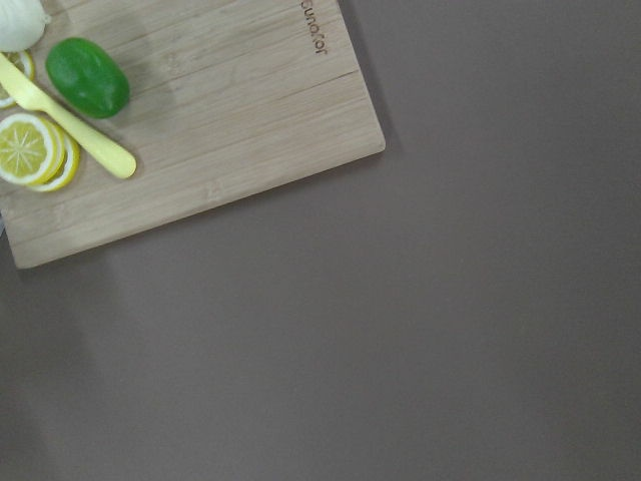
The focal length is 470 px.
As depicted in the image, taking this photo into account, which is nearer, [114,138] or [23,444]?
[114,138]

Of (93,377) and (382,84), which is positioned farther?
(93,377)

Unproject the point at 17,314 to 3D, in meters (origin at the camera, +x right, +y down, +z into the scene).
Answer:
(-0.266, 0.062, 0.408)

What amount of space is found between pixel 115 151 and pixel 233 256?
0.124 m

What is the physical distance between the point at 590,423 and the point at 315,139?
30.1cm

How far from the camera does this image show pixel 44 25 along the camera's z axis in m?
0.382

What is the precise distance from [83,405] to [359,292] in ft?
0.842

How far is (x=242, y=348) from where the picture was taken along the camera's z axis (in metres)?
0.384

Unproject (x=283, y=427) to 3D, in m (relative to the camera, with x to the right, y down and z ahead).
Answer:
(-0.030, 0.150, 0.380)

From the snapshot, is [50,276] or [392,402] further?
[50,276]

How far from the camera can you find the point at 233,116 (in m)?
0.369

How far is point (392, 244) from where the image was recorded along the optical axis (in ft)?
1.216

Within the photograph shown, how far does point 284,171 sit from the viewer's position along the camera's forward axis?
0.365m

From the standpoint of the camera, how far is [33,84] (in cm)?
37.7

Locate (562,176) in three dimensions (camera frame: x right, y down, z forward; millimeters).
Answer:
(184, -51, 356)

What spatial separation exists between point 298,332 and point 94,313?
0.178 metres

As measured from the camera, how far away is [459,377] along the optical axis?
0.364m

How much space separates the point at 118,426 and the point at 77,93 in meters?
0.272

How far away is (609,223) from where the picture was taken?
352 mm

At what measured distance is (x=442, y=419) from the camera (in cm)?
36.6

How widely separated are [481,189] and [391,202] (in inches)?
2.75
